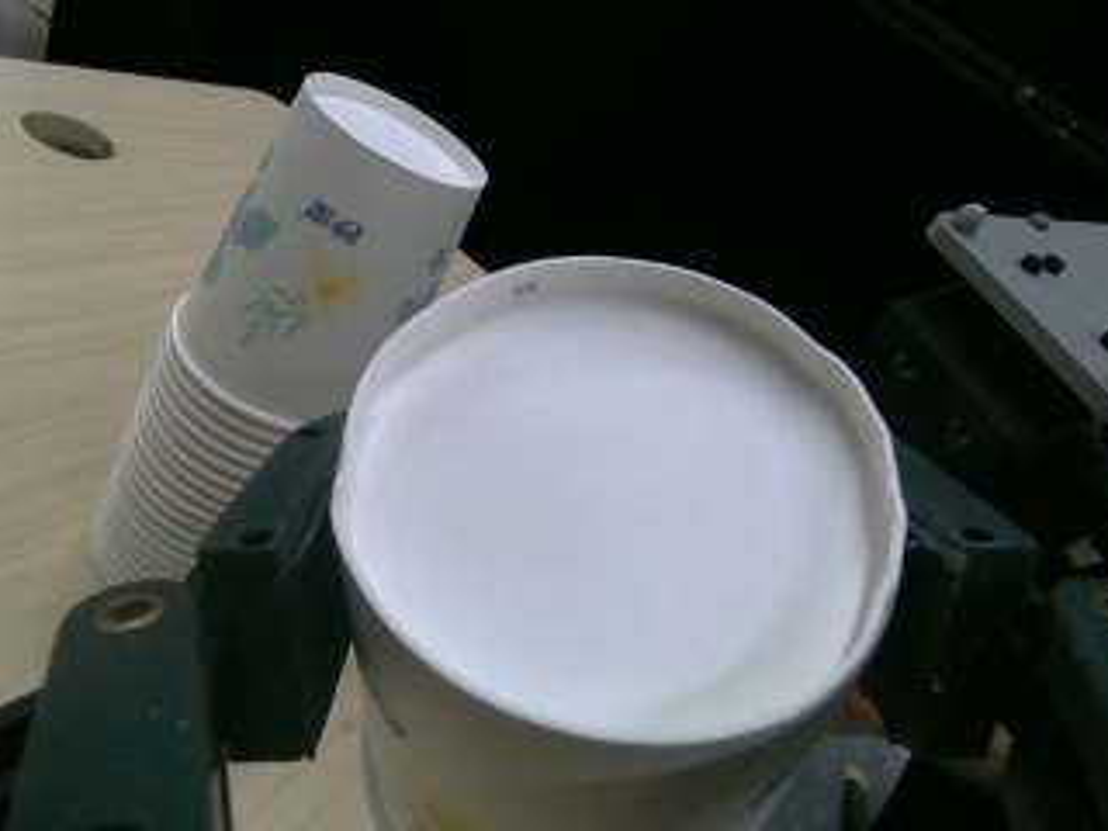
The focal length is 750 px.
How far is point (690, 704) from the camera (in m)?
0.067
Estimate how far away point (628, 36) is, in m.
0.985
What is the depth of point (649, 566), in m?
0.076
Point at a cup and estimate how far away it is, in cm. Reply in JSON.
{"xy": [618, 514], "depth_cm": 8.0}
